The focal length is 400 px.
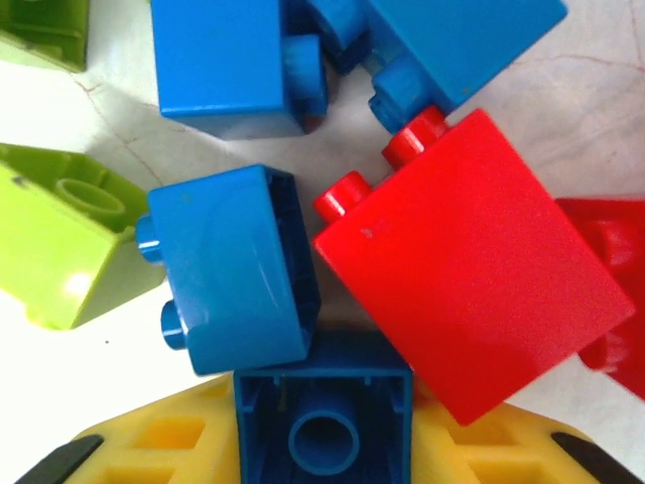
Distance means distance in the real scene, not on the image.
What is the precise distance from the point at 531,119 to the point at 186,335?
8.1cm

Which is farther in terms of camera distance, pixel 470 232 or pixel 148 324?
pixel 148 324

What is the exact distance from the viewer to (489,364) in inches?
2.39

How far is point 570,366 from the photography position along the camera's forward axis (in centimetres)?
9.0

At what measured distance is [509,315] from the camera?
2.32 inches

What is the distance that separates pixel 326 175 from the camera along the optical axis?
0.292 feet

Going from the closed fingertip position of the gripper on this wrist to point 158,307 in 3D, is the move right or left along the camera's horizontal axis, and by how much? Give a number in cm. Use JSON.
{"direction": "left", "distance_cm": 4.0}

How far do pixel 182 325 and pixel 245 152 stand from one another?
0.142 feet

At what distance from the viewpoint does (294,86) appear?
0.202 feet

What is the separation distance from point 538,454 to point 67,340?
10.5 cm

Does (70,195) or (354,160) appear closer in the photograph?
(70,195)

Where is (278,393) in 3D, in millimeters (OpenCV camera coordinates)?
(-8, 32, 83)

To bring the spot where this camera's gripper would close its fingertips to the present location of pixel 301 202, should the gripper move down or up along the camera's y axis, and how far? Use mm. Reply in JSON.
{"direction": "up", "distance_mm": 44}

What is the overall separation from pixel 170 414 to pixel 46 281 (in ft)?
0.102

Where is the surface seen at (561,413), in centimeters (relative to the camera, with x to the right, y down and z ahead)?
(5.7, 4.0, 9.2)

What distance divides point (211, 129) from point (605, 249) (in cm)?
6.9

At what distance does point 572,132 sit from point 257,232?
71 millimetres

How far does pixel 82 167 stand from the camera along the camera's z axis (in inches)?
3.57

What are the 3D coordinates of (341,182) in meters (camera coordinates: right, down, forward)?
(0.004, -0.010, 0.062)

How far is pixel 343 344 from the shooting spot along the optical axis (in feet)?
0.271

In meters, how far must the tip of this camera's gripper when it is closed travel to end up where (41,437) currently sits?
0.077

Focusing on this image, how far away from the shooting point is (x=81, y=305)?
0.212 ft

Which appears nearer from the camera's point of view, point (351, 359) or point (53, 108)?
point (351, 359)

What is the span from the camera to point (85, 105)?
0.092 meters

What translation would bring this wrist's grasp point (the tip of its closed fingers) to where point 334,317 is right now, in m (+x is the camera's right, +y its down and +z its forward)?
(0.002, -0.018, 0.001)
